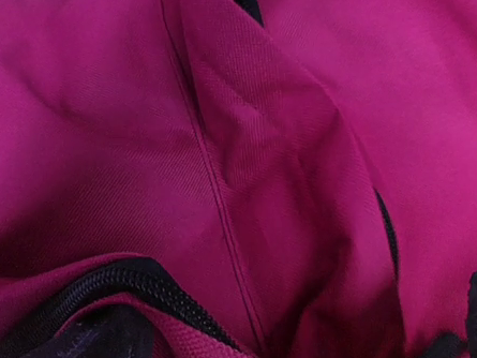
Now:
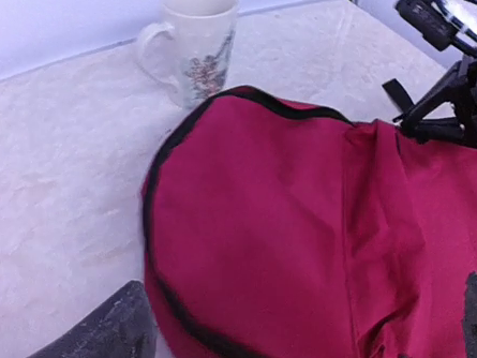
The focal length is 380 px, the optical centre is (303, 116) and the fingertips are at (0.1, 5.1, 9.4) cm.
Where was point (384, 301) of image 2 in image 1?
[296, 259]
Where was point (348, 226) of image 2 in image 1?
[200, 126]
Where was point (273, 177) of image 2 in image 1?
[28, 97]
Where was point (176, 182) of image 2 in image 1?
out of view
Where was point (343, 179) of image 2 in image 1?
[168, 39]
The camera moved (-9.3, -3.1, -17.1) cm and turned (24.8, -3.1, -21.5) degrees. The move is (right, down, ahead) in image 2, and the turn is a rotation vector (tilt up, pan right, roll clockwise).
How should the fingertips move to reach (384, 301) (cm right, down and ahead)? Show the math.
Match in image 1: (296, 259)
Lens distortion: noticeable, but triangulation still works here
With the camera's turn undone = (296, 259) rotated by (-24.8, 3.1, 21.5) degrees = (212, 481)
Parallax in y = 481 − 301 = 180 px
Pixels from centre = 481 − 116 = 365 px
Depth = (focal length × move down − pixels from centre × move ahead) / parallax = (380 × (-3.1) − 365 × (-17.1)) / 180 = (-1178 − (-6241.5)) / 180 = 5063.5 / 180 = 28.1 cm
Right of the camera ≈ 6.6 cm
Down from the camera ≈ 15.2 cm
From the fingertips = (right, down, depth) − fingertips = (6.6, 15.2, 28.1) − (0.1, 5.1, 9.4) = (6.5, 10.1, 18.7) cm
Would the fingertips close on that exact spot? no
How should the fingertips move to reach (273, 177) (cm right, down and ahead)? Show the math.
Match in image 1: (28, 97)
Lens distortion: too large to triangulate
Estimated depth ≈ 31.9 cm
Right of the camera = (x − centre x) × depth / focal length = (273 − 303) × 31.9 / 380 = -2.5 cm
Down from the camera = (y − centre y) × depth / focal length = (177 − 116) × 31.9 / 380 = 5.1 cm
From the fingertips = (right, down, depth) − fingertips = (-2.5, 5.1, 31.9) − (0.1, 5.1, 9.4) = (-2.6, 0.0, 22.5) cm
Would the fingertips close on that exact spot? no
